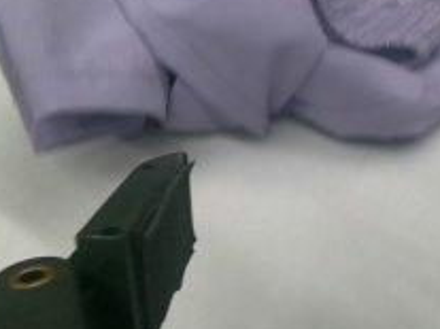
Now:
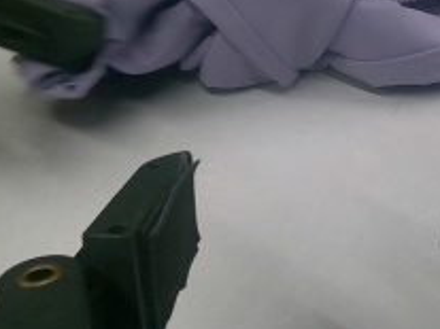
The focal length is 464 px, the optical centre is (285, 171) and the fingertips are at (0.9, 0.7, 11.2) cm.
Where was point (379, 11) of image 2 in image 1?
[345, 62]
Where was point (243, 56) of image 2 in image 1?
[206, 102]
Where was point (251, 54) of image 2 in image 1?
[215, 100]
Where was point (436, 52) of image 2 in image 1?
[400, 104]
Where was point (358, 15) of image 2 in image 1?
[326, 67]
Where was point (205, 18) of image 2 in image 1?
[168, 62]
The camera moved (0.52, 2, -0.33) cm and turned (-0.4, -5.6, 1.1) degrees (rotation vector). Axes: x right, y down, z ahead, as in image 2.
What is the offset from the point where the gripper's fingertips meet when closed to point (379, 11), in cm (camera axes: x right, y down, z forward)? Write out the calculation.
Match in image 1: (345, 62)
Lens distortion: small
Without the rotation = (345, 62) rotated by (0.4, 5.6, -1.1) degrees = (390, 55)
Disparity in y = 55 - 11 = 44 px
Pixels from centre = 55 - 171 = -116 px
Depth = (focal length * move down - pixels from centre * move ahead) / disparity = (464 * 2 - (-116) * (-0.33)) / 44 = (928 - 38.28) / 44 = 889.72 / 44 = 20.2 cm
Right of the camera = (x - centre x) * depth / focal length = (379 - 285) * 20.2 / 464 = 4.1 cm
Down from the camera = (y - centre y) * depth / focal length = (11 - 171) * 20.2 / 464 = -7.0 cm
Offset = (right, down, depth) - fingertips = (4.1, -7.0, 20.2) - (0.9, 0.7, 11.2) = (3.2, -7.7, 9.0) cm
Between the fingers? no
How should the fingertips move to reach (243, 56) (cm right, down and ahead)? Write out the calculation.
Match in image 1: (206, 102)
Lens distortion: small
Without the rotation = (206, 102) rotated by (0.4, 5.6, -1.1) degrees = (251, 101)
Disparity in y = 101 - 56 = 45 px
Pixels from centre = 101 - 171 = -70 px
Depth = (focal length * move down - pixels from centre * move ahead) / disparity = (464 * 2 - (-70) * (-0.33)) / 45 = (928 - 23.1) / 45 = 904.9 / 45 = 20.1 cm
Right of the camera = (x - centre x) * depth / focal length = (243 - 285) * 20.1 / 464 = -1.8 cm
Down from the camera = (y - centre y) * depth / focal length = (56 - 171) * 20.1 / 464 = -5.0 cm
Offset = (right, down, depth) - fingertips = (-1.8, -5.0, 20.1) - (0.9, 0.7, 11.2) = (-2.7, -5.7, 8.9) cm
Between the fingers? no
